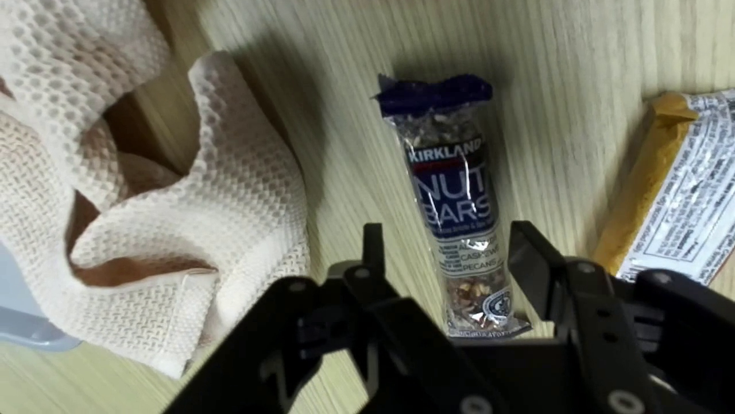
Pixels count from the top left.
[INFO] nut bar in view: Yes
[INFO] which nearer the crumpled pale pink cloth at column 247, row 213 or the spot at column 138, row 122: The crumpled pale pink cloth at column 247, row 213
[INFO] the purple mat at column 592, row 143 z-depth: Not found
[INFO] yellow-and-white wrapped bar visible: Yes
